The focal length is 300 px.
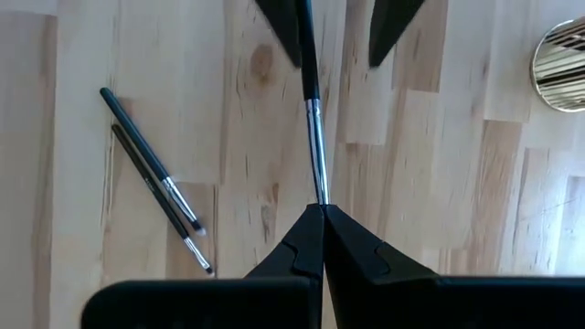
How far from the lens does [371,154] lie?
0.25 meters

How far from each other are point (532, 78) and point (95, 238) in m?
0.40

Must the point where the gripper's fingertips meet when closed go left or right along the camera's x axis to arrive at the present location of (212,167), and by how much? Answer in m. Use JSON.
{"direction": "left", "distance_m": 0.080}

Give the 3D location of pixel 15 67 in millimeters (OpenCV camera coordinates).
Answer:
(-214, -73, 222)

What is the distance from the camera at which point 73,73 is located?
0.23m

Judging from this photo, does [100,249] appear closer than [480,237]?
Yes

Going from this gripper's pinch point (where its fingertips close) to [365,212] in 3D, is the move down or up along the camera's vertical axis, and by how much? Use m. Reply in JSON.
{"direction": "down", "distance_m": 0.023}

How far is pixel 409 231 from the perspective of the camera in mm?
262

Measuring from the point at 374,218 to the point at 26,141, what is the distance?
28.6cm

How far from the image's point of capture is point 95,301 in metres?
0.04

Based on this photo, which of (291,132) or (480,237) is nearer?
(291,132)

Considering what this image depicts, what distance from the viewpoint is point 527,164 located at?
0.27 meters

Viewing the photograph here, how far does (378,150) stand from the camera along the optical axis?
0.833ft

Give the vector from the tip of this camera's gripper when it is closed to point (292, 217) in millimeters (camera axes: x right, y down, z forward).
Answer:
(-16, 27, 142)

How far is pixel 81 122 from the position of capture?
22.9 centimetres

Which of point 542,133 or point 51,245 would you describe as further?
point 542,133

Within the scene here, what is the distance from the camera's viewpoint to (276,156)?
0.807 feet

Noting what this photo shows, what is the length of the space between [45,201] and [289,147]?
0.20 metres

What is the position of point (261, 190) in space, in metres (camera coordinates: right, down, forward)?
(-0.030, 0.022, 0.247)

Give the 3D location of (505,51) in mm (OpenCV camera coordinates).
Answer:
(183, -99, 259)

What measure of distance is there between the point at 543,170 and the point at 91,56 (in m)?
0.40

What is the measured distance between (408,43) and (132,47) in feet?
0.73

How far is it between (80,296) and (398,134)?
296mm

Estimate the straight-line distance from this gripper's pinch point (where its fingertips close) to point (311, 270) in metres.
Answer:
0.05

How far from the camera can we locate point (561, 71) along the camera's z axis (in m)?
0.24
